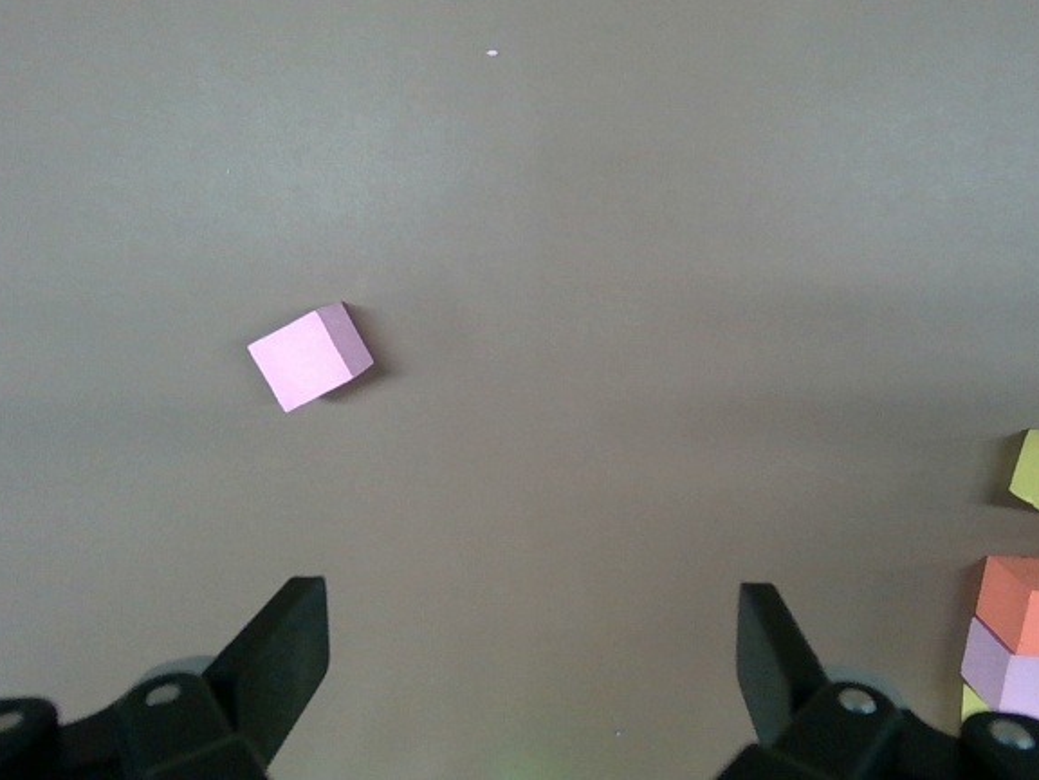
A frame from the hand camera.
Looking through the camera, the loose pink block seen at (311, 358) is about 0.534 m away.
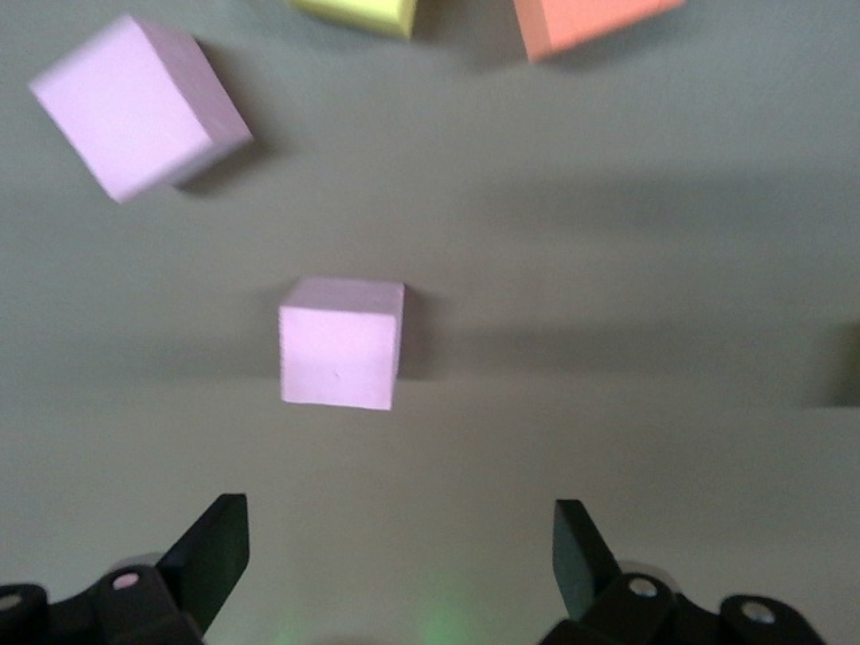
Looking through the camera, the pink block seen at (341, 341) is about 0.284 m away.
